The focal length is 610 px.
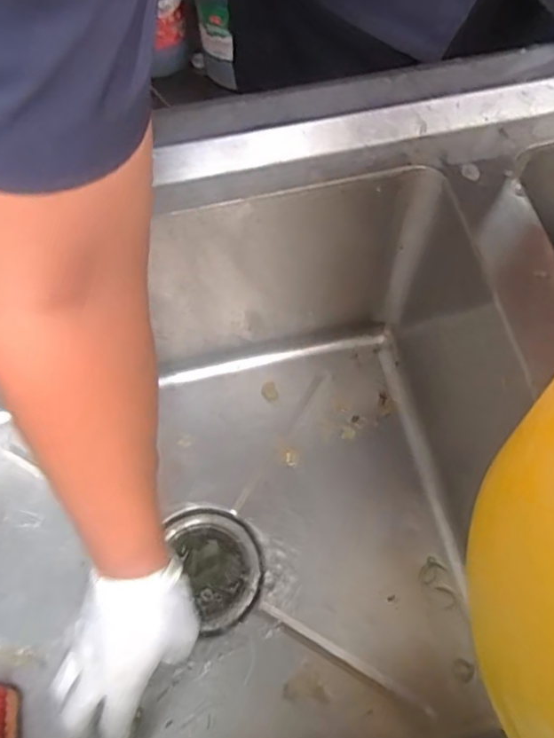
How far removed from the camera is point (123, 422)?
34.8cm

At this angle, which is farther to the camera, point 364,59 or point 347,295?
point 347,295

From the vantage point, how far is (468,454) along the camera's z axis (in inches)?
23.30

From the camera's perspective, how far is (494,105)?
1.509 feet

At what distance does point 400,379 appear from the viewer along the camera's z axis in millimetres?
630

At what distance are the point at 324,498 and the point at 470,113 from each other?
1.160 ft

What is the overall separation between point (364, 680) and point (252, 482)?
0.208 m

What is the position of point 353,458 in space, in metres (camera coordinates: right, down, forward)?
(0.077, 0.091, 0.603)

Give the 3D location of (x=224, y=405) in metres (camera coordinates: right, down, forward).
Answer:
(-0.054, 0.039, 0.624)

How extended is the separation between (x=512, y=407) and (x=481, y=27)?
0.340 metres

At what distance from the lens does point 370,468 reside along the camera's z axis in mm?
595

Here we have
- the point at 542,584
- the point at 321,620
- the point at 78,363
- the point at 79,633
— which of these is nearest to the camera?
the point at 542,584

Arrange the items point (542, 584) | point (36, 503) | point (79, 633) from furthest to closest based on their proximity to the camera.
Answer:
point (36, 503)
point (79, 633)
point (542, 584)

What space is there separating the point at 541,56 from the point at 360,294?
0.778ft

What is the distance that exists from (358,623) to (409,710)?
8.3 cm

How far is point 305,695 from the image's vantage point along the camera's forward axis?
0.510m

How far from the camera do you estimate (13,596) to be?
55.2 cm

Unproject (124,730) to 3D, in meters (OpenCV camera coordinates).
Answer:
(-0.116, 0.275, 0.445)

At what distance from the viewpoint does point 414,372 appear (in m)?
0.632

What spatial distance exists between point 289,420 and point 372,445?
0.089 meters

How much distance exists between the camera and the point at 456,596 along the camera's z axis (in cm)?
54.7

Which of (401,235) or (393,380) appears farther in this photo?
(393,380)
